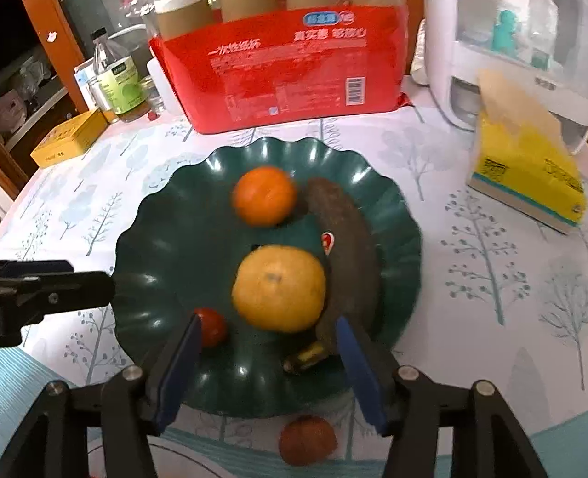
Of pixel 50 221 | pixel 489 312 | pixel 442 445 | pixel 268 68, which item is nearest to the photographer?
pixel 442 445

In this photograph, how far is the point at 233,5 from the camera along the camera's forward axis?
0.196 m

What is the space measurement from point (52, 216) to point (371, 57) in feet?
1.551

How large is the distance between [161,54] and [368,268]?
0.970 ft

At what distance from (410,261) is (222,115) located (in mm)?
266

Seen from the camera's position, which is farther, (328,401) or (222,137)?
(222,137)

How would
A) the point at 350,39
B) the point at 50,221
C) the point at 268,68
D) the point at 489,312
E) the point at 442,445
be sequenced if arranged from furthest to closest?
the point at 50,221 > the point at 268,68 > the point at 350,39 > the point at 489,312 > the point at 442,445

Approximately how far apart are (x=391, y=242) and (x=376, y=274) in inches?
1.53

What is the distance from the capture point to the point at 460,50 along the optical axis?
20.3 cm

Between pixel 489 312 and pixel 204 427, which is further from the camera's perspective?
pixel 489 312

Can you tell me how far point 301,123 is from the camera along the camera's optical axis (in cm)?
32.4

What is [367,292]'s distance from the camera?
0.159m

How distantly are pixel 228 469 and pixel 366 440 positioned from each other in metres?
0.087

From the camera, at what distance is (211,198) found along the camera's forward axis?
254 millimetres

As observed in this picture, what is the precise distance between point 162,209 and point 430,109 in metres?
0.354

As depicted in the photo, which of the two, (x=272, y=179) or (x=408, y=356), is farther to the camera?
(x=272, y=179)

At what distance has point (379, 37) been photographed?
0.750ft

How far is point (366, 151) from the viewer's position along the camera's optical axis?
27.9cm

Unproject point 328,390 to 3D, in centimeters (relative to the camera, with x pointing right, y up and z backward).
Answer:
(2.0, -8.2, -13.7)

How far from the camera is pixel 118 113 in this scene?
1.337 feet

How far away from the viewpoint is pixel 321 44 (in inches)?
9.28

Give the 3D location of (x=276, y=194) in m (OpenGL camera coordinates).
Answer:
(-0.013, 0.033, -0.205)

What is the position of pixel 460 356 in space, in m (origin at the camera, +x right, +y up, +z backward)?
(0.114, -0.078, -0.153)
